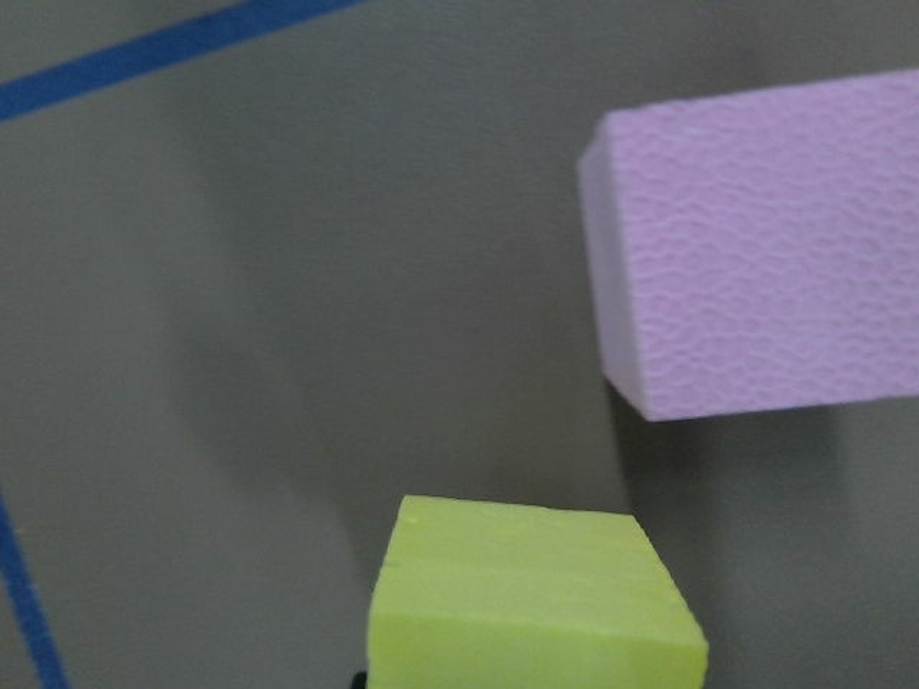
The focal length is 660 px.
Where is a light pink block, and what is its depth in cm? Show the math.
Position in the image: (751, 218)
Edge pixels: (745, 94), (778, 407)
Size in pixels = sqrt((778 - 745)^2 + (407 - 94)^2) = 315 px
Physical size ≈ 6.1 cm
Depth = focal length * physical size / size in pixels = 660 * 6.1 / 315 = 12.8 cm
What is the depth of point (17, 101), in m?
0.197
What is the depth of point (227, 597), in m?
0.212
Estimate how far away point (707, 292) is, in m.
0.130
